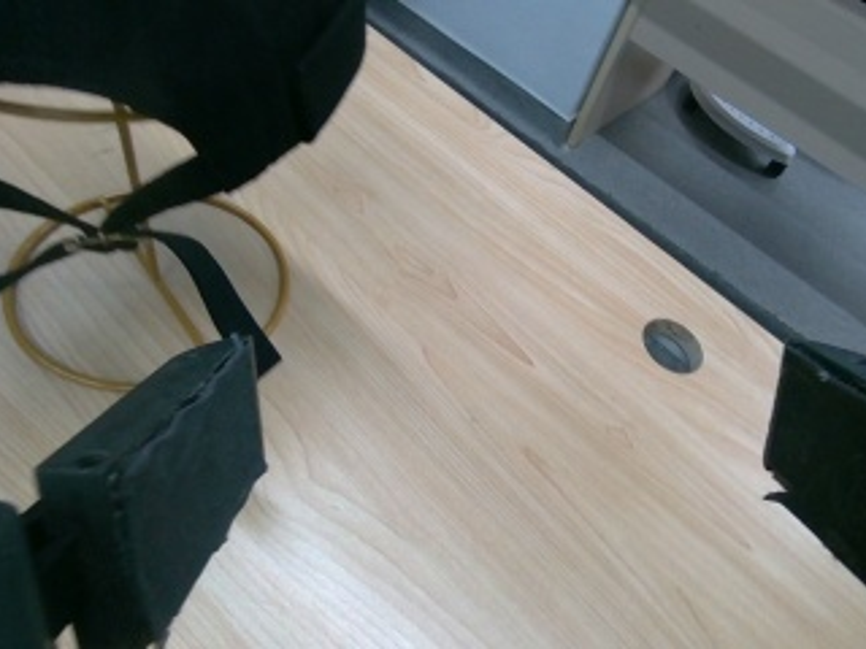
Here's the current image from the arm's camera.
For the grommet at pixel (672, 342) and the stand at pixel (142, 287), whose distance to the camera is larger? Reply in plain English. Out of the grommet at pixel (672, 342) and the stand at pixel (142, 287), the one further from the camera is the grommet.
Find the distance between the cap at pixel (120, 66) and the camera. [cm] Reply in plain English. The range from the camera to the cap at pixel (120, 66) is 18.3 centimeters.
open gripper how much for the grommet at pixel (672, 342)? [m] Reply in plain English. The span of the grommet at pixel (672, 342) from edge to edge is 0.050 meters.
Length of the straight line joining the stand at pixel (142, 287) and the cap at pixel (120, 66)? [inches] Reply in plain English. distance from the stand at pixel (142, 287) to the cap at pixel (120, 66) is roughly 8.2 inches
